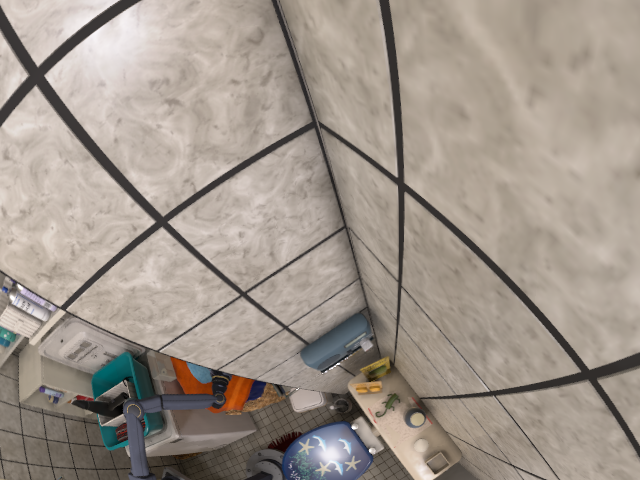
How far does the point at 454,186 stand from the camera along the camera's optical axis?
0.12 meters

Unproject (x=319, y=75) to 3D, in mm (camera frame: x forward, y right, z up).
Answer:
(161, 0, 108)

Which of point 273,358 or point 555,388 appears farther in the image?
point 273,358

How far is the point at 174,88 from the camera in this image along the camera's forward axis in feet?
0.47

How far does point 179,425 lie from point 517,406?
131.1 centimetres

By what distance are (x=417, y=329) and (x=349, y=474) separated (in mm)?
1169

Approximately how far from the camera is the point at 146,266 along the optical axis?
0.22m

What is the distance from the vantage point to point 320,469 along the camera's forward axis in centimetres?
100.4

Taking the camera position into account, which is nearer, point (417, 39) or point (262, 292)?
point (417, 39)

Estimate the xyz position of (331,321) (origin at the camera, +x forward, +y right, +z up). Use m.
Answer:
(0.535, 0.023, -0.162)

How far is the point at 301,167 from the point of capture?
0.802ft

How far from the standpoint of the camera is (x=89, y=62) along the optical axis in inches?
3.84

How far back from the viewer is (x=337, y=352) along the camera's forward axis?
1.798ft

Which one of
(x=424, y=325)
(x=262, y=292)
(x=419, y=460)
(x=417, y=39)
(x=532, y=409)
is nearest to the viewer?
(x=417, y=39)

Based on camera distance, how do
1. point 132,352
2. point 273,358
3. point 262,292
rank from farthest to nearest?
point 132,352 → point 273,358 → point 262,292

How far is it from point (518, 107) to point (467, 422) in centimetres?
48.9

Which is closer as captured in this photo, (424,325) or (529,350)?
(529,350)

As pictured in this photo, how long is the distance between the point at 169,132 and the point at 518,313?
0.24 m

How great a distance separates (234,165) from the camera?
20.6 cm

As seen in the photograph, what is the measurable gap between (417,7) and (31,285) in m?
0.32

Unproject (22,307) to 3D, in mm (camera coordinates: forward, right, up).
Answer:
(466, -891, -202)

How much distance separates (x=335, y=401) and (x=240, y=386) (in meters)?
0.77

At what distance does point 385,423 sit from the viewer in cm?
75.0
